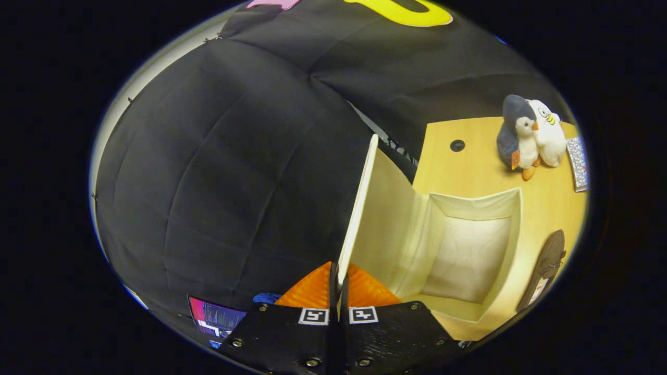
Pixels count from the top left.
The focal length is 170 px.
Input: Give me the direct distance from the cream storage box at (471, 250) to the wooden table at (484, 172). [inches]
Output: about 10.0 inches
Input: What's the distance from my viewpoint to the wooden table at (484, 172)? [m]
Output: about 0.355 meters
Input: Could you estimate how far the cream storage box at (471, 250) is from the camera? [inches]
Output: about 11.7 inches
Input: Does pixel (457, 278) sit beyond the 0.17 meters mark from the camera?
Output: yes
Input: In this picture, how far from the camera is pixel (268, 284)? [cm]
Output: about 67.2 centimeters
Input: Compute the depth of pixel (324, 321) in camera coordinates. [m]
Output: about 0.058 meters
